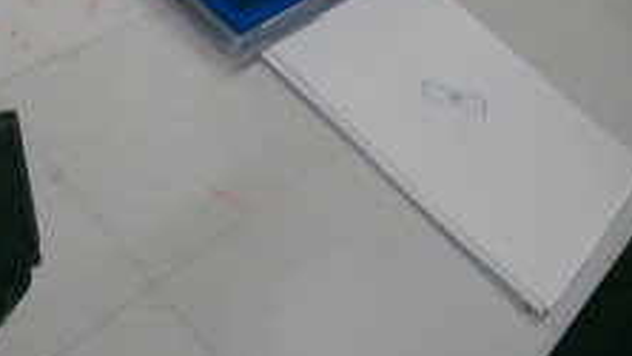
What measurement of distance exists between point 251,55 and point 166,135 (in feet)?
0.18

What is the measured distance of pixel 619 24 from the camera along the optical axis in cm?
34.7

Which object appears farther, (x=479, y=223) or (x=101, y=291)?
(x=479, y=223)

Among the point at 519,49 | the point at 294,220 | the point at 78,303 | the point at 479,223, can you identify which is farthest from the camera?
the point at 519,49

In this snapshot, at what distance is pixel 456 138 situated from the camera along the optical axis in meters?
0.26

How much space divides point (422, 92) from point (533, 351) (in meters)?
0.11

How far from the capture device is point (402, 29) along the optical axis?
285 millimetres

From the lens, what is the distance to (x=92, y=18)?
0.786ft

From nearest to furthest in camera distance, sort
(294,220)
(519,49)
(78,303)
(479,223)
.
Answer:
(78,303) → (294,220) → (479,223) → (519,49)

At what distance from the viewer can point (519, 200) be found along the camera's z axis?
252mm

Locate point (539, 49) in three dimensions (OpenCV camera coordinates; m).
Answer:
(0.111, -0.064, 0.312)

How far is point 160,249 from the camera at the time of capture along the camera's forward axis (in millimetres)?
198

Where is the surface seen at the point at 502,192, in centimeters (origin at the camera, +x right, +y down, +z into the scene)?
(7.5, 0.6, 25.1)

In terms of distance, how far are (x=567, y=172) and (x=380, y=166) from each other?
89mm

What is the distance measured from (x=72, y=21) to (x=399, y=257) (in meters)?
0.15

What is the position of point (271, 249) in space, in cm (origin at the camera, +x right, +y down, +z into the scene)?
(-1.5, 2.4, 20.9)

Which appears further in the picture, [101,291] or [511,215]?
[511,215]

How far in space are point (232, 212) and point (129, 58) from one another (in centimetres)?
7.5

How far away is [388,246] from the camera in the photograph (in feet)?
0.73

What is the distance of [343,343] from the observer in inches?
7.86

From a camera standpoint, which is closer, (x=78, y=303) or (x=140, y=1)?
(x=78, y=303)

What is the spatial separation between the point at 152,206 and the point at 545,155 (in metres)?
0.17

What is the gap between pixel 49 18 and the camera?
0.23 meters
